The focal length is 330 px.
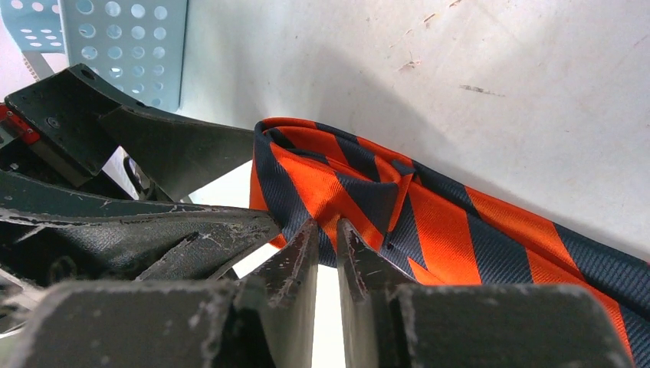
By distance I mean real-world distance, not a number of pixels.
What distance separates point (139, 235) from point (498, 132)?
14.8 cm

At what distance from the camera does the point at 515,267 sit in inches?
4.98

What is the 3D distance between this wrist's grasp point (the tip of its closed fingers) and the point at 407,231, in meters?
0.037

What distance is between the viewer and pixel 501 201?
133mm

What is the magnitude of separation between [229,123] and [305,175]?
0.456 feet

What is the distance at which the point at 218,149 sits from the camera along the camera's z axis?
8.62 inches

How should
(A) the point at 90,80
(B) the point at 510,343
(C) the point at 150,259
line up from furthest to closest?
1. (A) the point at 90,80
2. (C) the point at 150,259
3. (B) the point at 510,343

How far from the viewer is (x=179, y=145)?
0.211m

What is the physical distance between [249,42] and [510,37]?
0.157m

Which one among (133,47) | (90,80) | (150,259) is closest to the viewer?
(150,259)

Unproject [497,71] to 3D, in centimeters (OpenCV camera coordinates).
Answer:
(6.4, -4.3, 12.4)

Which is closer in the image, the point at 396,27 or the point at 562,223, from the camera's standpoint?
the point at 562,223

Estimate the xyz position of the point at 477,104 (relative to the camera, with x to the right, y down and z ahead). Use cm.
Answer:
(6.0, -3.2, 13.2)

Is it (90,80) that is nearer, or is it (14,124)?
(14,124)

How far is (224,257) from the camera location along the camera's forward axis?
5.86 inches

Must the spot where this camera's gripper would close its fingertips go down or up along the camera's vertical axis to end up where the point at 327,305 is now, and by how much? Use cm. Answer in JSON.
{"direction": "down", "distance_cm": 6.7}

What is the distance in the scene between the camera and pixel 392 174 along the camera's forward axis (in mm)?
150

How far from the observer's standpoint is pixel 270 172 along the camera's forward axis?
151 millimetres

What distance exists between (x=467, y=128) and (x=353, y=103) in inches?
2.36

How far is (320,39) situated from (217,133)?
0.089 meters

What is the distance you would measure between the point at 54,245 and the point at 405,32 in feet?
0.542

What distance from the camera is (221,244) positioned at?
14.5 cm

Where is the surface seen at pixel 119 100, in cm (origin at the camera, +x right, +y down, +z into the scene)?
(-12.4, -5.0, 19.4)

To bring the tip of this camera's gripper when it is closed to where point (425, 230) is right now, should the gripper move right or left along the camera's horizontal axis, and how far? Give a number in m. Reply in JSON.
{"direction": "right", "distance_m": 0.044}

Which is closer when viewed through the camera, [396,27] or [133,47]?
[396,27]

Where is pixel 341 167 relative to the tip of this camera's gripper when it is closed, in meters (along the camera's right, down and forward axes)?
(0.007, -0.026, 0.007)

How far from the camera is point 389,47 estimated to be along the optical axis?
15.1 centimetres
